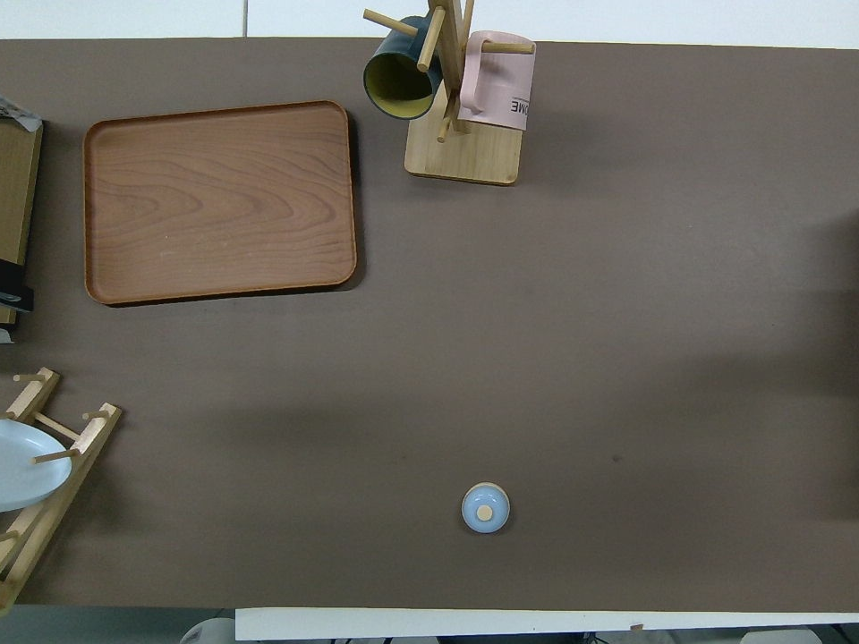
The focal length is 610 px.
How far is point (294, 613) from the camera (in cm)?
81.8
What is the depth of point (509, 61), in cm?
67.6
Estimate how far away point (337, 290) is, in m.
0.852
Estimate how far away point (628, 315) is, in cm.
85.2
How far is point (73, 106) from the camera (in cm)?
87.9
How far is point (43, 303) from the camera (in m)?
0.846
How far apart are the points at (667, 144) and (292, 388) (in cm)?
63.4
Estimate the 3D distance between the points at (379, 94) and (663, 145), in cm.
40.8
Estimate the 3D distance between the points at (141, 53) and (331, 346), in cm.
51.3
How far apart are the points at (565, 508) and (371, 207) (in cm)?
50.2
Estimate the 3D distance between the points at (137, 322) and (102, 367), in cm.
7.7
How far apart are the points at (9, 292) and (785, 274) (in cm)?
86.9
